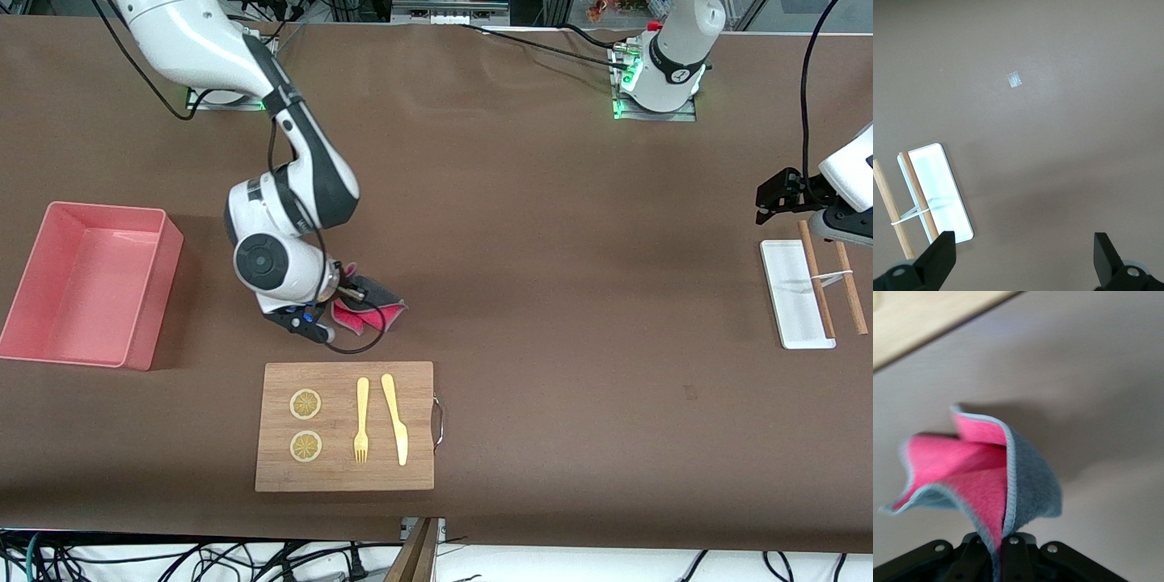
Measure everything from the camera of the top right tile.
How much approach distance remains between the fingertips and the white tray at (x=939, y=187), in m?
0.377 metres
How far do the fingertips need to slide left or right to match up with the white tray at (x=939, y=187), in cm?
Left 22.6 centimetres
